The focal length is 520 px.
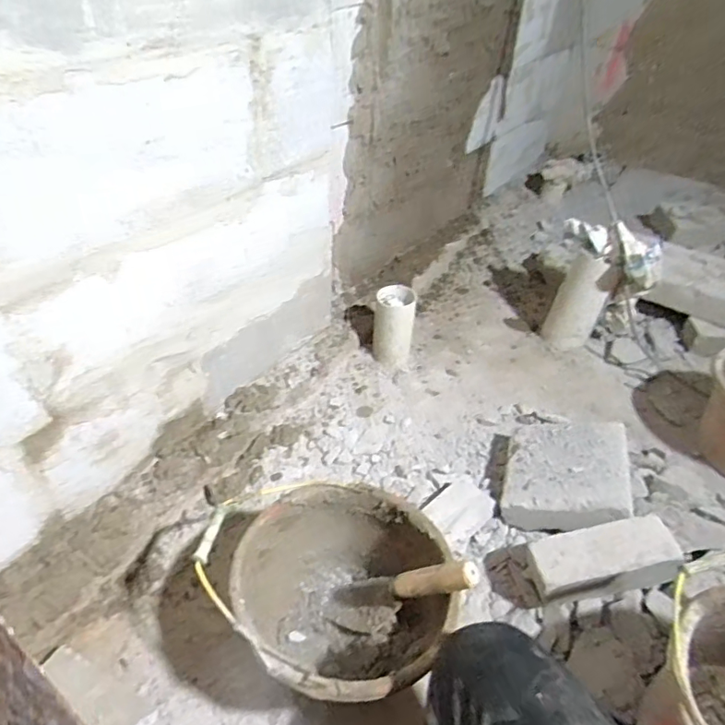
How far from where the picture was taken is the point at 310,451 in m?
1.047

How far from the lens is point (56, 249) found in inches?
24.31

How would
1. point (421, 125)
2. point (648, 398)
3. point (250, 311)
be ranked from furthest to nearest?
point (421, 125), point (648, 398), point (250, 311)

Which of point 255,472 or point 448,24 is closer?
point 255,472

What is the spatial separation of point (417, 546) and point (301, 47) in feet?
2.522

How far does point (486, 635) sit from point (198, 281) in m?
0.648

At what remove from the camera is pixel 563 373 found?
1.282m

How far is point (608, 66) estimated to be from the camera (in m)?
2.172

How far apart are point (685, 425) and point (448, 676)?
38.74 inches

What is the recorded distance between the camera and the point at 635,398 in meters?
1.226

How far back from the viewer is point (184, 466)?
2.981 ft

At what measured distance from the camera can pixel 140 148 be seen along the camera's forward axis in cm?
65.1

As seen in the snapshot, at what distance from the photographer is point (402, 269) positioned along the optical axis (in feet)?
4.887

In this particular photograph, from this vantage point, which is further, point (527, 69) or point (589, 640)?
point (527, 69)

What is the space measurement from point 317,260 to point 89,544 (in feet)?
2.181

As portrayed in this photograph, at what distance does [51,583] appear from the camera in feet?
2.430

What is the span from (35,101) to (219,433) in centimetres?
59.0

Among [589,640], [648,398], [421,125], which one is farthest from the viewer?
[421,125]

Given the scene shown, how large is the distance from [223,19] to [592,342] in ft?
3.696

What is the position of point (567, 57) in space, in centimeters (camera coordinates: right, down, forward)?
(83.4, -123.9, 210.1)

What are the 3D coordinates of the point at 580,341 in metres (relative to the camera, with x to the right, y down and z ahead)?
(0.567, -0.054, 1.344)

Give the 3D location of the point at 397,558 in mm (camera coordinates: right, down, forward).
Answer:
(52, 293, 773)

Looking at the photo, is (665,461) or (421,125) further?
(421,125)
